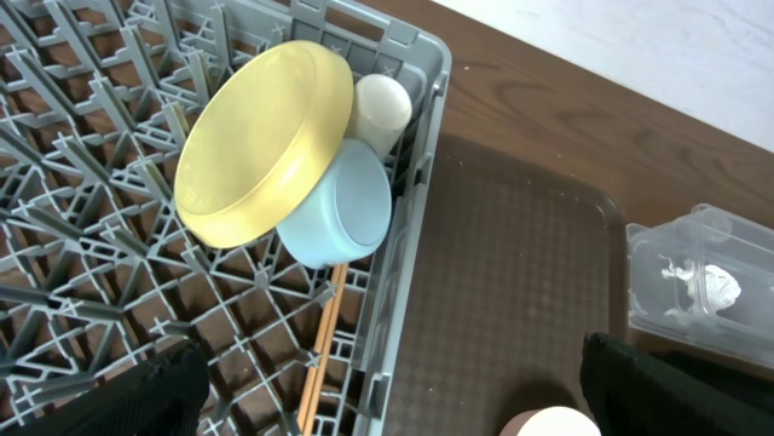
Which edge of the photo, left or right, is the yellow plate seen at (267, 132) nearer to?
left

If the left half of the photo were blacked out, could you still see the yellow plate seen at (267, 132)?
no

